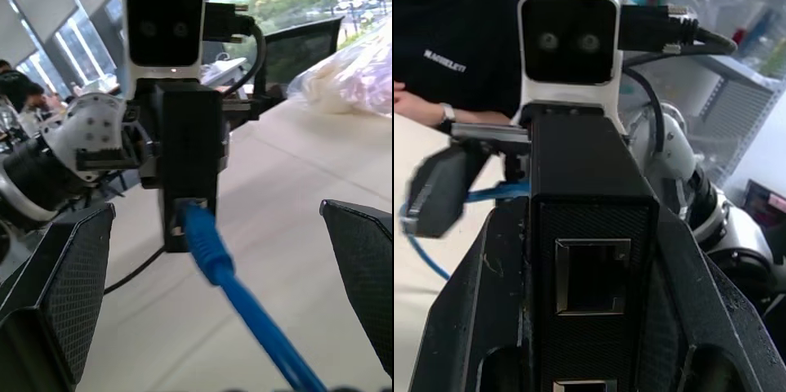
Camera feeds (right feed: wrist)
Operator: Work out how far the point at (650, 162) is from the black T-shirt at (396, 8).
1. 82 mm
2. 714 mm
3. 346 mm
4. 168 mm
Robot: 2
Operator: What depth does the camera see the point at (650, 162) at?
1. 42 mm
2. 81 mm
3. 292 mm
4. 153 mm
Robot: 3
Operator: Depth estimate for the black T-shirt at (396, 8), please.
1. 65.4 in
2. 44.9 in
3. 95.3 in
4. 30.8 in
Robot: 4
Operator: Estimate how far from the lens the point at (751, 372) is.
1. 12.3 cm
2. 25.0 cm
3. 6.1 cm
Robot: 3
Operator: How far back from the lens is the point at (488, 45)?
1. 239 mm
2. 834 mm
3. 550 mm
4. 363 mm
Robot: 2
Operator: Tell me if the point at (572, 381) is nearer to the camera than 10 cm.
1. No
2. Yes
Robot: 2
